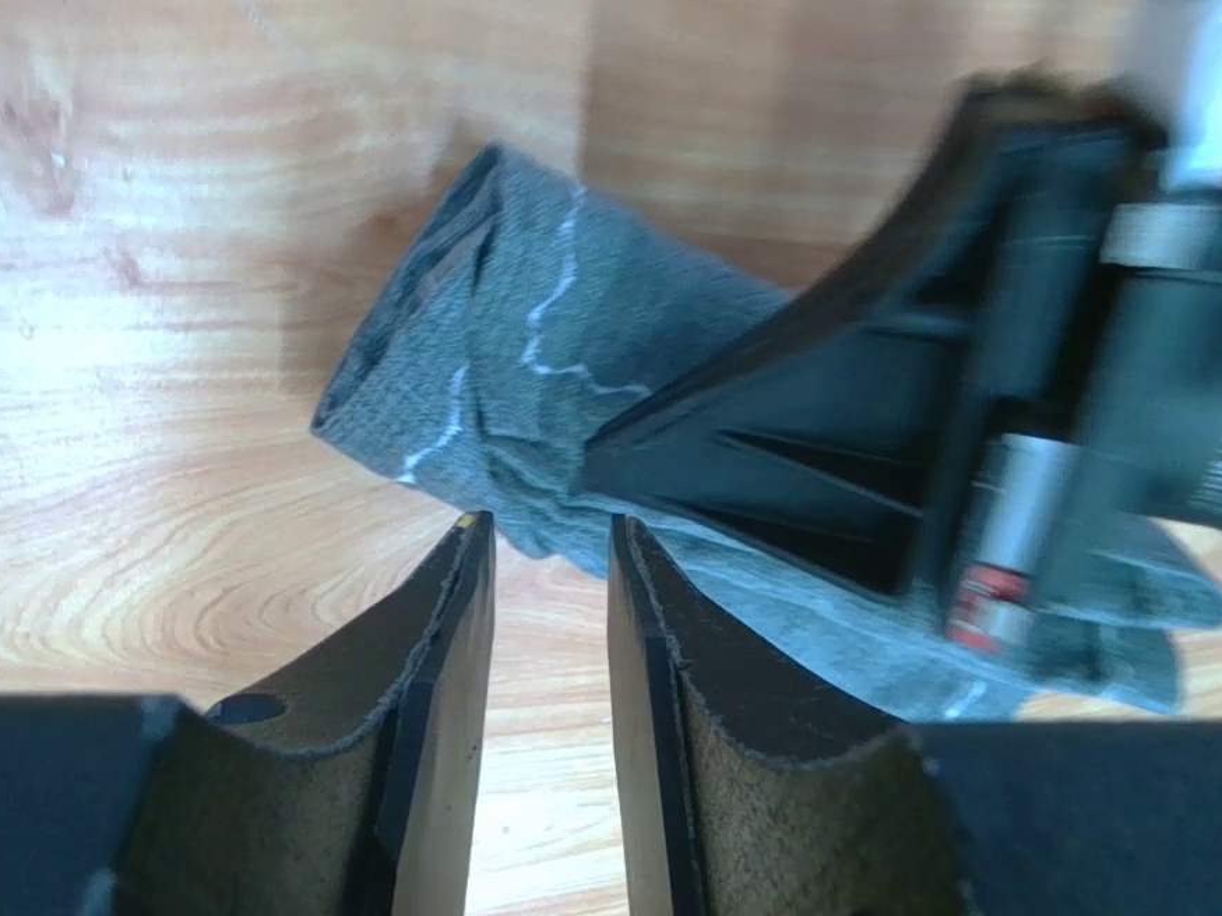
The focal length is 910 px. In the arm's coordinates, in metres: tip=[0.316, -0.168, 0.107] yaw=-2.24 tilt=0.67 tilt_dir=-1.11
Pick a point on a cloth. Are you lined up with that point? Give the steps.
Cloth: pixel (546, 310)
Spot straight below the gripper: (455, 419)
Error right in the picture ≈ 0.023 m
Error up in the picture ≈ 0.024 m
Picture right, in the arm's axes = (cos(yaw), sin(yaw)) = (cos(-2.24), sin(-2.24)) = (-0.620, -0.784)
Picture up, in the arm's axes = (-sin(yaw), cos(yaw)) = (0.784, -0.620)
Move = error right × picture right + error up × picture up = 0.023 × (-0.620, -0.784) + 0.024 × (0.784, -0.620) = (0.005, -0.033) m
New position = tip + move = (0.316, -0.168) + (0.005, -0.033) = (0.321, -0.201) m
Distance to move = √(0.005² + (-0.033)²) = 0.033 m
Lined up (within 0.02 m)? 0.033 ≥ 0.02, so no
